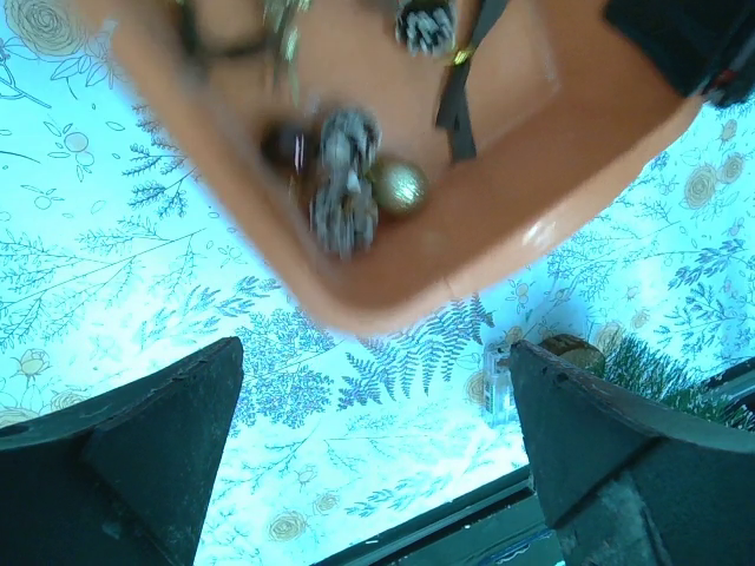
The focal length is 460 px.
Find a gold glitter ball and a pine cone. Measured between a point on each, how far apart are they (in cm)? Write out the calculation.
Gold glitter ball: pixel (399, 182), depth ~ 30.1 cm
Pine cone: pixel (426, 22), depth ~ 28.2 cm
Gap across the image ~ 9.6 cm
Depth gap = 30.1 - 28.2 = 1.9 cm
Total distance = sqrt(gap across the image**2 + depth gap**2) = sqrt(9.6**2 + 1.9**2) = 9.8 cm
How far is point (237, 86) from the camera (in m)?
0.282
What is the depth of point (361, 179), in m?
0.295
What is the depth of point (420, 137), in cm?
32.8
